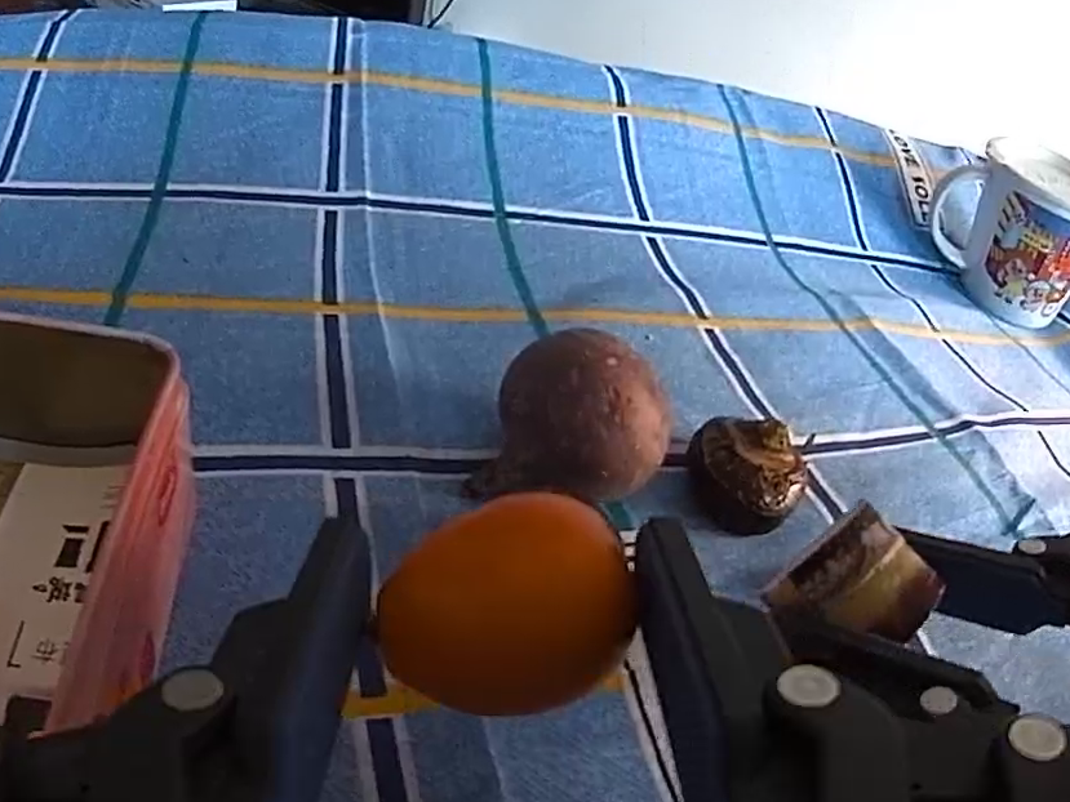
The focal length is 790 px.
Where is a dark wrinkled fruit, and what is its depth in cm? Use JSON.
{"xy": [584, 402], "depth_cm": 20.3}
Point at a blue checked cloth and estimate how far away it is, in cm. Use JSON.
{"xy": [346, 217], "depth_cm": 33.5}
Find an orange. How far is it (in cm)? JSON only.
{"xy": [511, 606], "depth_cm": 10.6}
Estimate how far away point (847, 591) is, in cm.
14.6
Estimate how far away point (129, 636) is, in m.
0.13
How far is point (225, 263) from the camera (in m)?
0.29
